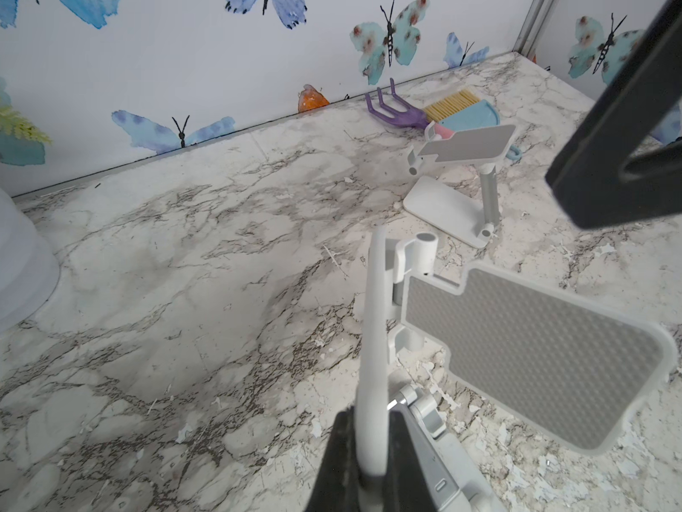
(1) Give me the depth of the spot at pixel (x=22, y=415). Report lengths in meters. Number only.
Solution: 0.236
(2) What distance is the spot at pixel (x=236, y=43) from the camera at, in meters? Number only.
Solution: 0.383
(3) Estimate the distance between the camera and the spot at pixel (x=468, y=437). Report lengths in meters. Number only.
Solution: 0.228
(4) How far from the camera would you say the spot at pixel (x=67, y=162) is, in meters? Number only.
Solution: 0.379
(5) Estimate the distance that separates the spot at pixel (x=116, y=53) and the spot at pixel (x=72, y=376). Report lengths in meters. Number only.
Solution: 0.311
